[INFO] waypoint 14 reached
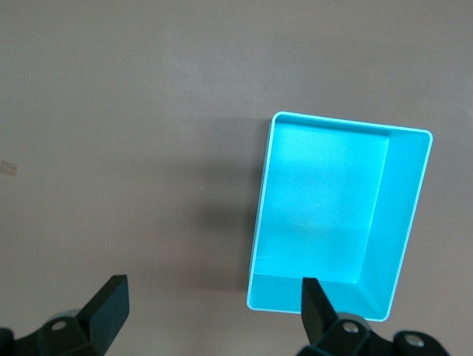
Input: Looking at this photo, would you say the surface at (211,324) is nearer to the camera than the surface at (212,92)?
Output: no
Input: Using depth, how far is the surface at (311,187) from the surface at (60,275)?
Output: 515 millimetres
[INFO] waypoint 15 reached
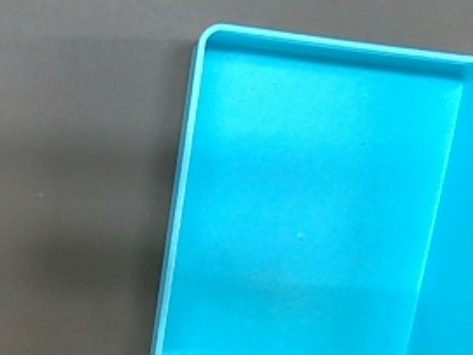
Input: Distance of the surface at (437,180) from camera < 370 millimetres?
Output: no
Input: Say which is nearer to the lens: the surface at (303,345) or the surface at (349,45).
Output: the surface at (349,45)
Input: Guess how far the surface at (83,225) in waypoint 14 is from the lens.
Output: 555 millimetres
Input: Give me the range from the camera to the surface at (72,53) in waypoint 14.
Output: 495 millimetres
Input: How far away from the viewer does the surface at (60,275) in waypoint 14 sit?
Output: 575 millimetres
